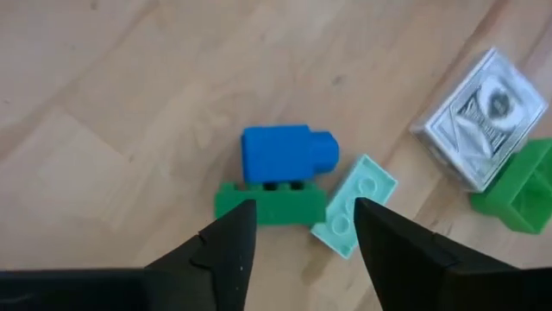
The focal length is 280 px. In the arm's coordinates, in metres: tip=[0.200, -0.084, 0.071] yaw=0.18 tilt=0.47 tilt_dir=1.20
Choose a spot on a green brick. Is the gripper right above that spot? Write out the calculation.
Green brick: pixel (269, 205)
Spot straight below the gripper: (274, 196)
Offset right in the picture ≈ -0.003 m
Offset up in the picture ≈ -0.005 m
Picture right, in the arm's axes = (cos(yaw), sin(yaw)) = (cos(0.18), sin(0.18)) = (0.984, 0.179)
Picture up, in the arm's axes = (-sin(yaw), cos(yaw)) = (-0.179, 0.984)
Move = offset right × picture right + offset up × picture up = -0.003 × (0.984, 0.179) + (-0.005) × (-0.179, 0.984) = (-0.002, -0.005) m
Goal = tip + move = (0.200, -0.084) + (-0.002, -0.005) = (0.198, -0.089) m
Distance to move = √((-0.002)² + (-0.005)²) = 0.005 m
Lined up (within 0.02 m)? 0.005 < 0.02, so yes
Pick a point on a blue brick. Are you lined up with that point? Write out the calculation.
Blue brick: pixel (285, 155)
Spot straight below the gripper: (274, 196)
Offset right in the picture ≈ 0.006 m
Offset up in the picture ≈ 0.023 m
Picture right, in the arm's axes = (cos(yaw), sin(yaw)) = (cos(0.18), sin(0.18)) = (0.984, 0.179)
Picture up, in the arm's axes = (-sin(yaw), cos(yaw)) = (-0.179, 0.984)
Move = offset right × picture right + offset up × picture up = 0.006 × (0.984, 0.179) + 0.023 × (-0.179, 0.984) = (0.002, 0.024) m
Goal = tip + move = (0.200, -0.084) + (0.002, 0.024) = (0.202, -0.060) m
Distance to move = √(0.002² + 0.024²) = 0.024 m
Lined up (within 0.02 m)? 0.024 ≥ 0.02, so no
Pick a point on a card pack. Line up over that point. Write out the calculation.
Card pack: pixel (479, 118)
Spot straight below the gripper: (274, 196)
Offset right in the picture ≈ 0.158 m
Offset up in the picture ≈ 0.053 m
Picture right, in the arm's axes = (cos(yaw), sin(yaw)) = (cos(0.18), sin(0.18)) = (0.984, 0.179)
Picture up, in the arm's axes = (-sin(yaw), cos(yaw)) = (-0.179, 0.984)
Move = offset right × picture right + offset up × picture up = 0.158 × (0.984, 0.179) + 0.053 × (-0.179, 0.984) = (0.146, 0.080) m
Goal = tip + move = (0.200, -0.084) + (0.146, 0.080) = (0.346, -0.004) m
Distance to move = √(0.146² + 0.080²) = 0.166 m
Lined up before moving (within 0.02 m)? 0.166 ≥ 0.02, so no
